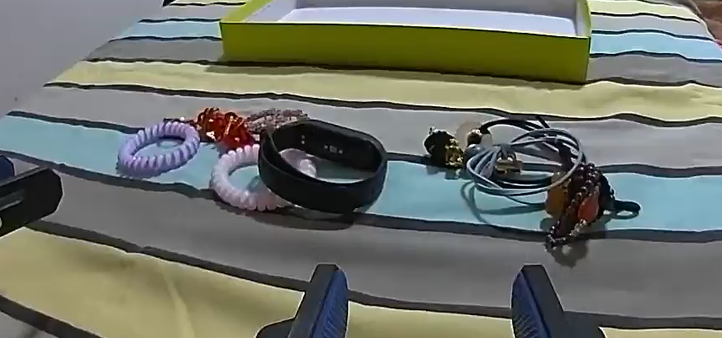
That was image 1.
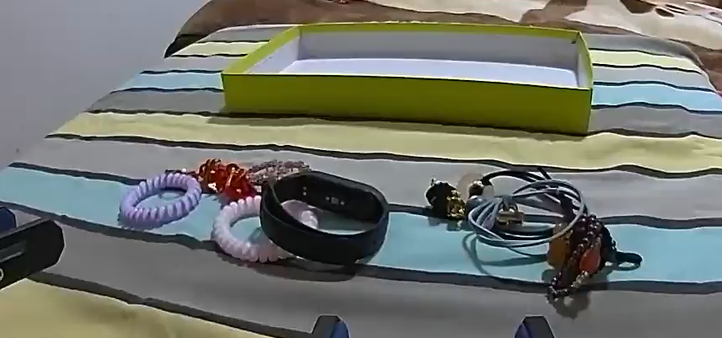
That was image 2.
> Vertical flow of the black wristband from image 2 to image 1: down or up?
Up.
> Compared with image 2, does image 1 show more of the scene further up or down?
Down.
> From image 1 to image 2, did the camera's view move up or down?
Up.
